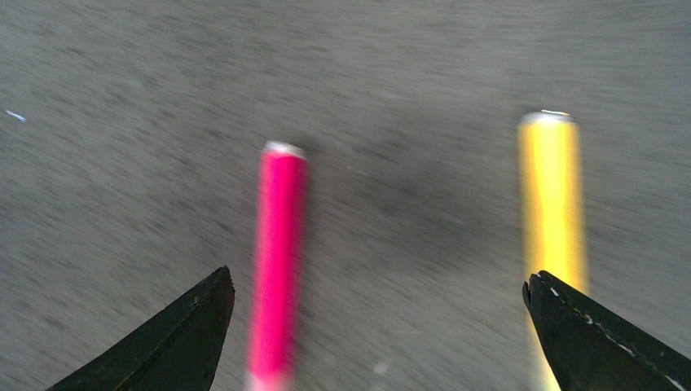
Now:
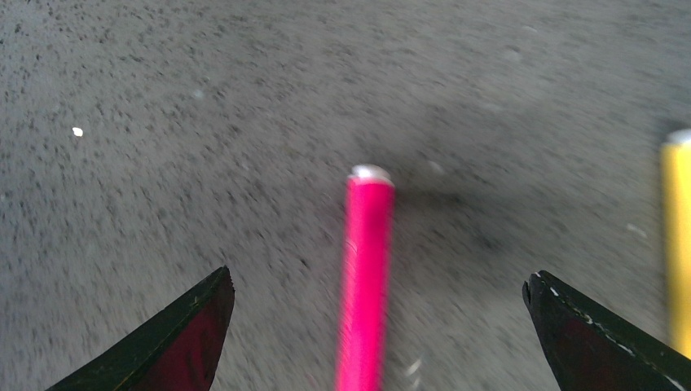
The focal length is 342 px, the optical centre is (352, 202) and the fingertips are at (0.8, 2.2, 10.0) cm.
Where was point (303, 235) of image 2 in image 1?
[229, 207]
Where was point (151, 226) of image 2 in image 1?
[88, 202]
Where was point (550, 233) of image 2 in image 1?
[441, 201]
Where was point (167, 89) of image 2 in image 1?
[106, 78]
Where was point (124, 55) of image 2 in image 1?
[64, 48]
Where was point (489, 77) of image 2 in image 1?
[390, 71]
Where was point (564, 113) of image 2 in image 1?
[450, 101]
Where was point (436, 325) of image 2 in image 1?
[345, 282]
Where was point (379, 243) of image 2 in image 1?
[289, 210]
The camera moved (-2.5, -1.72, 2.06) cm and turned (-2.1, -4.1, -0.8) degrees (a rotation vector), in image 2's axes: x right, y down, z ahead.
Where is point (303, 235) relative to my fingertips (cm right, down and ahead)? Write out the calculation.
Match in image 1: (229, 207)
Lens distortion: small
Corrected for the turn = (229, 207) rotated by (2.1, 4.1, 0.8) degrees = (256, 193)
Disparity in x = 256 - 303 = -47 px
Pixels from centre = 256 - 352 = -96 px
Depth = (focal length * move right - pixels from centre * move ahead) / disparity = (342 * (-2.5) - (-96) * 2.06) / (-47) = (-855 - (-197.76)) / (-47) = -657.24 / (-47) = 14.0 cm
Right of the camera = (x - centre x) * depth / focal length = (303 - 352) * 14.0 / 342 = -2.0 cm
Down from the camera = (y - centre y) * depth / focal length = (235 - 202) * 14.0 / 342 = 1.4 cm
From the fingertips = (right, down, depth) - fingertips = (-2.0, 1.4, 14.0) - (0.8, 2.2, 10.0) = (-2.8, -0.8, 4.0) cm
If I closed now, would that point be between the fingertips? no
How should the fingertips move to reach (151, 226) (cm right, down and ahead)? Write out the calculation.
Match in image 1: (88, 202)
Lens distortion: small
Corrected for the turn = (88, 202) rotated by (2.1, 4.1, 0.8) degrees = (125, 186)
Disparity in y = 186 - 226 = -40 px
Pixels from centre = 186 - 202 = -16 px
Depth = (focal length * move down - pixels from centre * move ahead) / disparity = (342 * (-1.72) - (-16) * 2.06) / (-40) = (-588.24 - (-32.96)) / (-40) = -555.28 / (-40) = 13.9 cm
Right of the camera = (x - centre x) * depth / focal length = (151 - 352) * 13.9 / 342 = -8.2 cm
Down from the camera = (y - centre y) * depth / focal length = (226 - 202) * 13.9 / 342 = 1.0 cm
From the fingertips = (right, down, depth) - fingertips = (-8.2, 1.0, 13.9) - (0.8, 2.2, 10.0) = (-9.0, -1.2, 3.9) cm
If I closed now, would that point be between the fingertips? no
